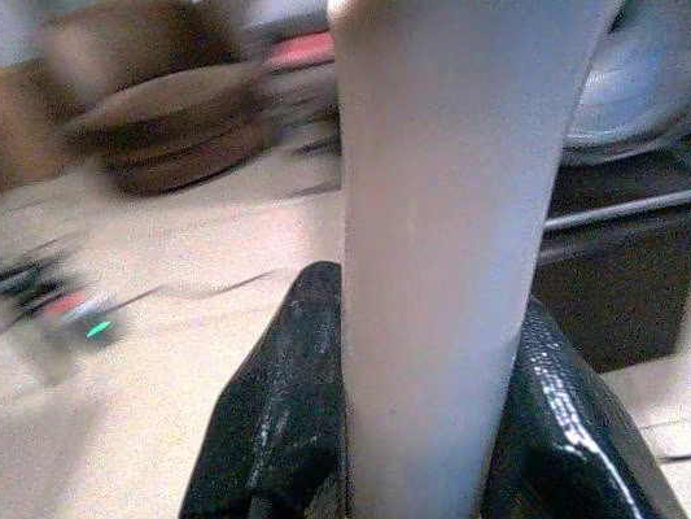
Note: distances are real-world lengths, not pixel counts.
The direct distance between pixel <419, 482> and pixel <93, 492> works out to 99.6 centimeters.
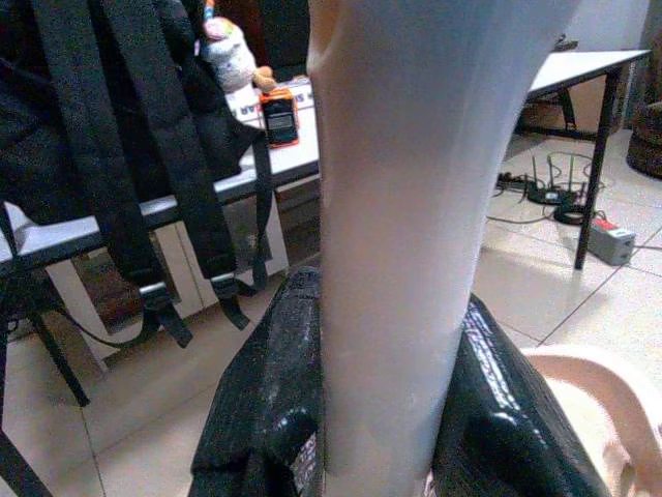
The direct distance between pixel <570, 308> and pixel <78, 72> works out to 121.1 centimeters.
